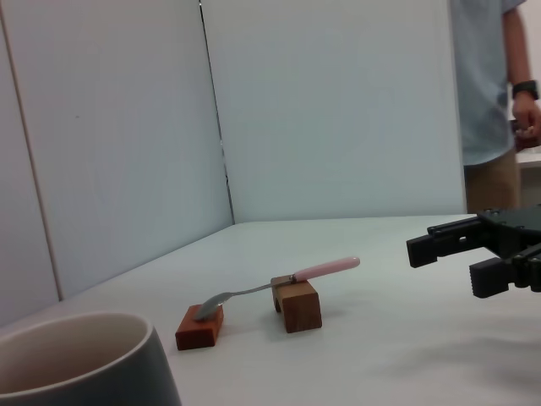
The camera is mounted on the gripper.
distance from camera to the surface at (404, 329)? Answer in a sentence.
I'd say 15.5 inches.
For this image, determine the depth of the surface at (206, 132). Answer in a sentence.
The camera is 35.0 inches from the surface at (206, 132).
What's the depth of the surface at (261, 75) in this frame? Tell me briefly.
Roughly 34.3 inches from the viewpoint.
